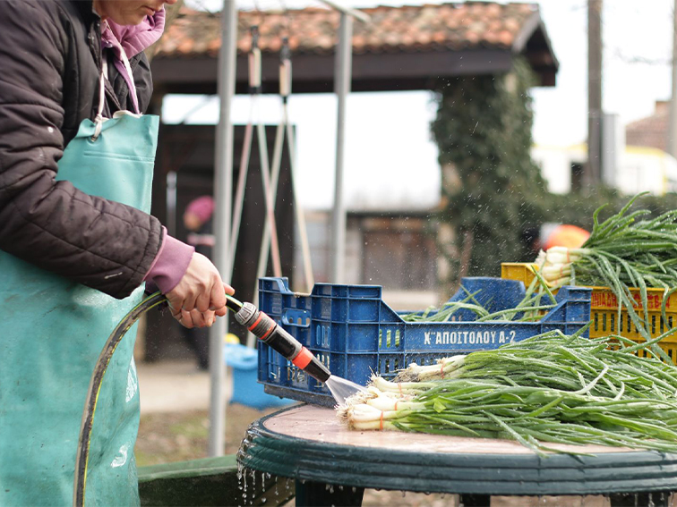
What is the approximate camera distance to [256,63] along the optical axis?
5.23 m

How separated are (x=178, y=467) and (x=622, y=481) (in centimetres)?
167

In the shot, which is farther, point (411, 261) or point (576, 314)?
point (411, 261)

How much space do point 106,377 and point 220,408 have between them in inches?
112

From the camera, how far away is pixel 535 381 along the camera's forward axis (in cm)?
184

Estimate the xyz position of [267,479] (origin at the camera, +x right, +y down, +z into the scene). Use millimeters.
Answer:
(-226, 720, 2623)

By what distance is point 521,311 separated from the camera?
2602mm

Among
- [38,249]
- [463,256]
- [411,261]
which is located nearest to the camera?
[38,249]

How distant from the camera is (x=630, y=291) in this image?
2584 millimetres

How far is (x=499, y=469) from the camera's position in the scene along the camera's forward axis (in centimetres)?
151

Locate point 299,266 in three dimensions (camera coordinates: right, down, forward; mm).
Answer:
(-834, 287, 17656)

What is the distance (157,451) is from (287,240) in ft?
15.1

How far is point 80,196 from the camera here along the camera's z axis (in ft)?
5.25

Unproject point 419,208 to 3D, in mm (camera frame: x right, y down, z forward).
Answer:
(1985, -1096, 20203)

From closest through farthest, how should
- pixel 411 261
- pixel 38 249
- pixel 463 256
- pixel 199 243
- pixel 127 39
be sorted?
pixel 38 249 < pixel 127 39 < pixel 199 243 < pixel 463 256 < pixel 411 261

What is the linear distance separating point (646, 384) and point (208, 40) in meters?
9.48

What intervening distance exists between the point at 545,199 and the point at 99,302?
1083 centimetres

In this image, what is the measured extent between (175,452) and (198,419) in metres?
1.25

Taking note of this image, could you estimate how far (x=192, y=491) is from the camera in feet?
8.77

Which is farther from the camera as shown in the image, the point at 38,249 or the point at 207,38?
the point at 207,38

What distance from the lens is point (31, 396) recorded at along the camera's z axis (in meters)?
1.67

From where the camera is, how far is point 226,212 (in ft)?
15.4

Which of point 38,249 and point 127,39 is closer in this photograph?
point 38,249
